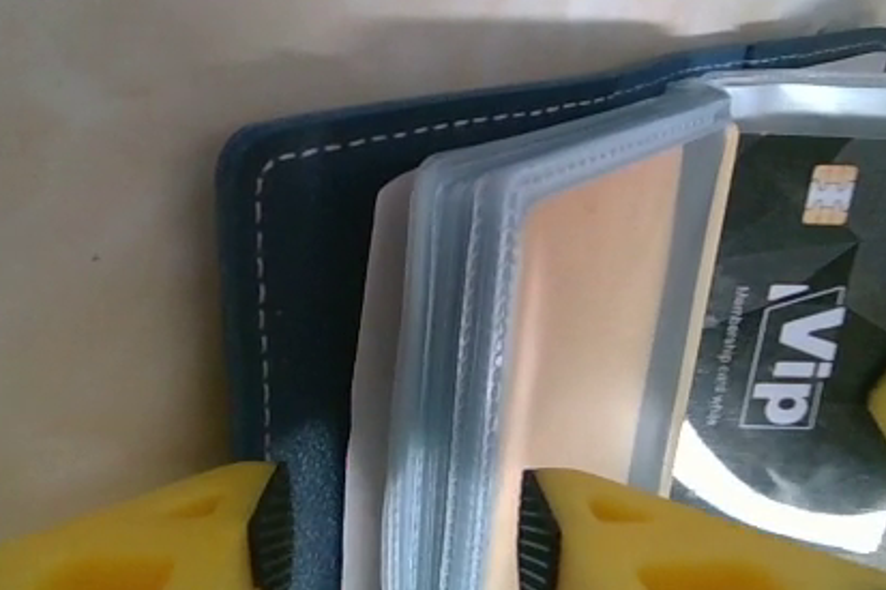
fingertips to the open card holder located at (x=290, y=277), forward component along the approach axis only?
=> 0.6 cm
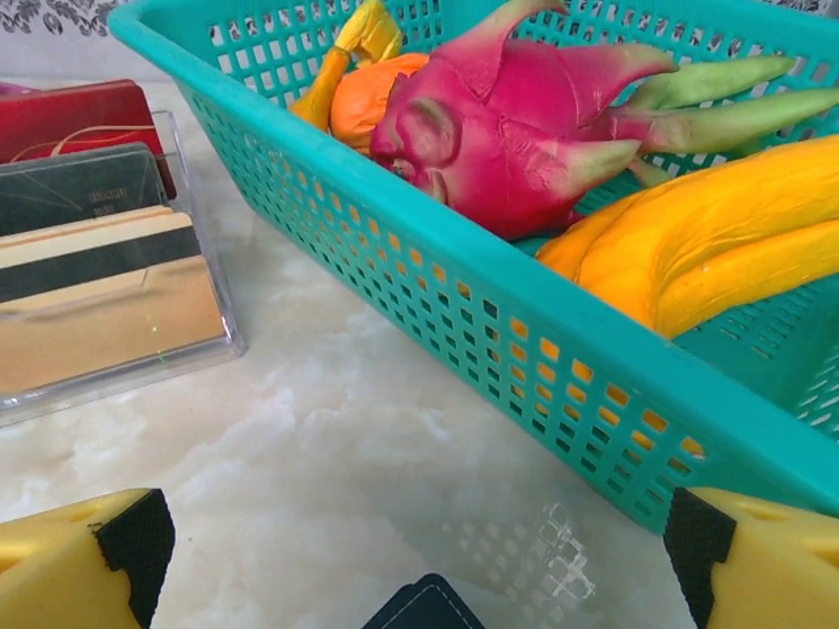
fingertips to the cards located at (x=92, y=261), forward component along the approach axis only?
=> 12.7 cm
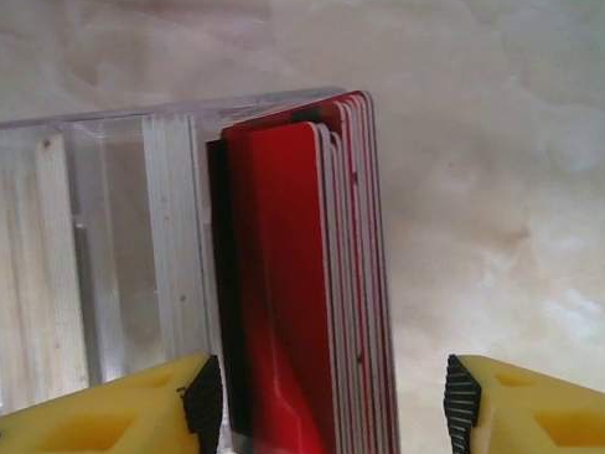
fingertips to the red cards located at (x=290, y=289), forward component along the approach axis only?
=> 0.8 cm
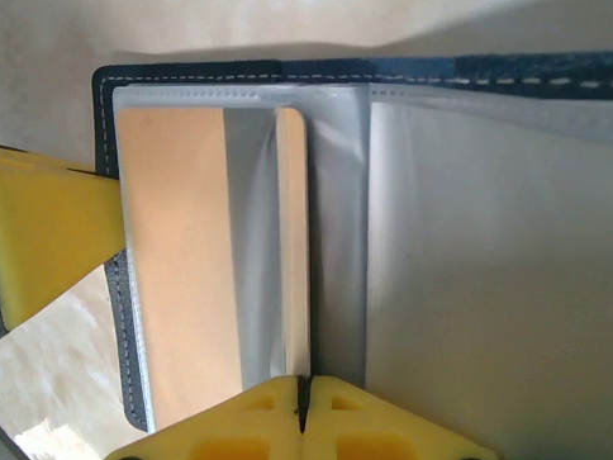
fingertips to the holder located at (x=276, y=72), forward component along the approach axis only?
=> 3.0 cm
